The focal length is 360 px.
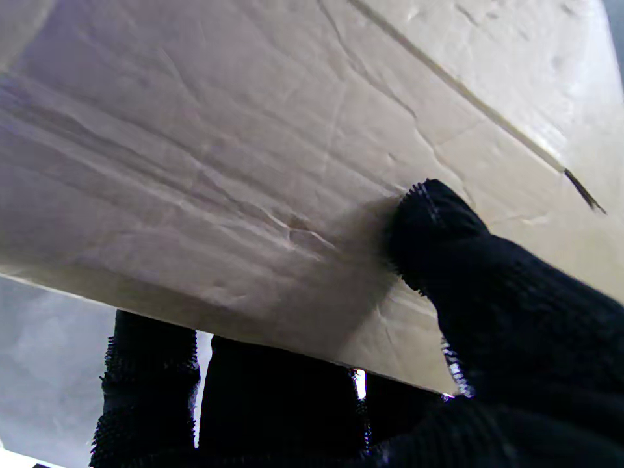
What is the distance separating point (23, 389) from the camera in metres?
0.588

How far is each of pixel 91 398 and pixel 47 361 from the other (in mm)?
110

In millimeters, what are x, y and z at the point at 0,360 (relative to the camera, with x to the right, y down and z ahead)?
(-491, 200, 558)

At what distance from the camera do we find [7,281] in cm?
51.5

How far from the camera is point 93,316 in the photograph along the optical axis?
580 mm

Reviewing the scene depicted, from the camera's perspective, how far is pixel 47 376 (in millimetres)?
595

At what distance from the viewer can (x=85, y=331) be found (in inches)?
23.07

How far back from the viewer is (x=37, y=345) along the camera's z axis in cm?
56.9

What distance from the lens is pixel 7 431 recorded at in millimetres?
605

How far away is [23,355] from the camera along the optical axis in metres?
0.567

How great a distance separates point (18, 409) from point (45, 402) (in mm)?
41

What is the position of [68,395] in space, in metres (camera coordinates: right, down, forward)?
(-0.429, 0.285, 0.623)
